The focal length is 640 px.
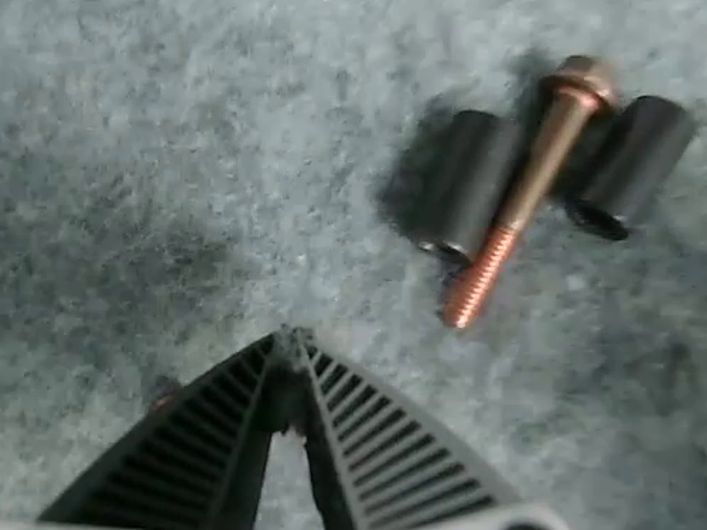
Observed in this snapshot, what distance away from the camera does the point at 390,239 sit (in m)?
0.162

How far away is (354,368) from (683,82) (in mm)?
130

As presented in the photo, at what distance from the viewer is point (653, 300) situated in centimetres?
17.1

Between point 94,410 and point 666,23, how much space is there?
182mm

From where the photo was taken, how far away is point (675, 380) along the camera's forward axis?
0.556ft

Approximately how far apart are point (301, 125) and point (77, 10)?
0.205 feet

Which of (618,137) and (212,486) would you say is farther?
(618,137)

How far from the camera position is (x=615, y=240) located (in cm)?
17.1

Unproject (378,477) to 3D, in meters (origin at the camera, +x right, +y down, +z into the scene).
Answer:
(0.003, 0.030, 0.091)

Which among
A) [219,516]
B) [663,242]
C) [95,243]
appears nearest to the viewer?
[219,516]

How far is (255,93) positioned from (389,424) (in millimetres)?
95

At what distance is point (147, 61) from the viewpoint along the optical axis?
0.157 m

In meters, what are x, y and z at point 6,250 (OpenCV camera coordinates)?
(-0.082, -0.003, 0.148)

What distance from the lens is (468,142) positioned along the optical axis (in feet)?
0.507

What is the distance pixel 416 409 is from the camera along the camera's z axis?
106 millimetres

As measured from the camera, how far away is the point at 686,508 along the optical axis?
0.167 meters

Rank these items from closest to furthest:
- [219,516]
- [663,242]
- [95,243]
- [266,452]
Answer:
[219,516]
[266,452]
[95,243]
[663,242]

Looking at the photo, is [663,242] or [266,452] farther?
[663,242]

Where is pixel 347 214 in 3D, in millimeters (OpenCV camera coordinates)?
(-2, -13, 161)

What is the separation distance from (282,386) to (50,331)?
0.065 meters

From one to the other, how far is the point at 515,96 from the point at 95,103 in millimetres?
108

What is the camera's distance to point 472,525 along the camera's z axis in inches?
3.03
